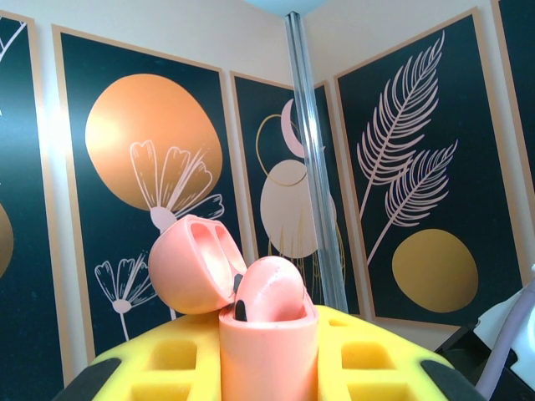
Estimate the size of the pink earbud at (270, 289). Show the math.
True span: about 1.5 cm
Edge pixels: (237, 289), (305, 289)
Span in pixels = 305 - 237 = 68 px
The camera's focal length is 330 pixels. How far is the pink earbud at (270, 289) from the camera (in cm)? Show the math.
Distance = focal length * true span / span in pixels = 330 * 1.5 / 68 = 7.3 cm
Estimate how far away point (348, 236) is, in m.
0.86
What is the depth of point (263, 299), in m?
0.07
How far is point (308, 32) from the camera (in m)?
0.91
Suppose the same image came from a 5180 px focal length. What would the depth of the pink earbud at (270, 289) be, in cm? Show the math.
Distance = focal length * true span / span in pixels = 5180 * 1.5 / 68 = 114.3 cm
